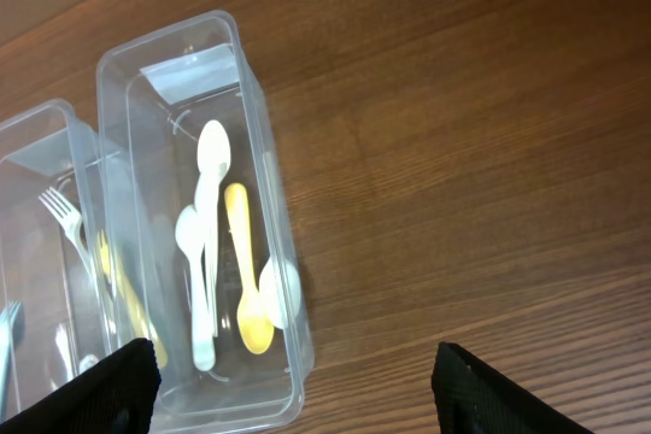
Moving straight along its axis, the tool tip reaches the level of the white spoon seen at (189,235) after 27.2 centimeters.
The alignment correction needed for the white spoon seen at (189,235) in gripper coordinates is 10.6 centimeters left and 10.8 centimeters down.
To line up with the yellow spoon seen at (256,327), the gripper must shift left.
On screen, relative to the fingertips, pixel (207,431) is lower.
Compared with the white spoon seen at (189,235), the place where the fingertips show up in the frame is lower.
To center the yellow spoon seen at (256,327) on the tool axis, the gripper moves 3.5 centimeters left and 16.4 centimeters down.
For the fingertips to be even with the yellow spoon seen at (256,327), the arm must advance 20.3 centimeters.
